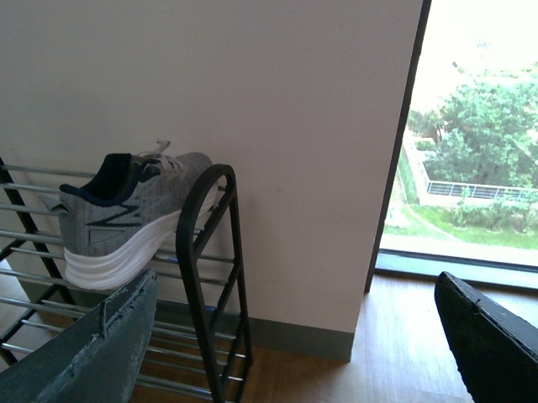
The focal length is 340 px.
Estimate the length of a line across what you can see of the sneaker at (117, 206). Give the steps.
Real span: about 17.4 cm
Endpoints: (65, 270), (162, 154)
Span in pixels = sqrt((162 - 65)^2 + (270 - 154)^2) = 151 px
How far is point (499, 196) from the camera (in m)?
1.024
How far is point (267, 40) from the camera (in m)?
0.474
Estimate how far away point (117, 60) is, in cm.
53.3
